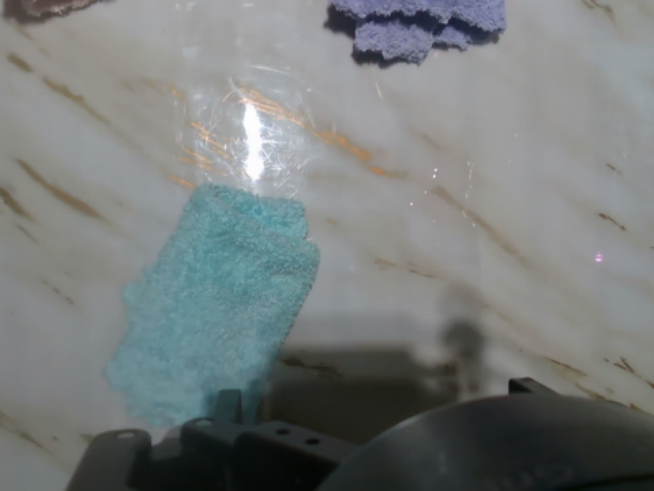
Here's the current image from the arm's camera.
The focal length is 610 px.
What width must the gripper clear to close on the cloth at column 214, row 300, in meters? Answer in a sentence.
It measures about 0.100 m.
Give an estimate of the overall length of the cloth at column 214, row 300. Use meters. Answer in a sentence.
It comes to about 0.164 m.
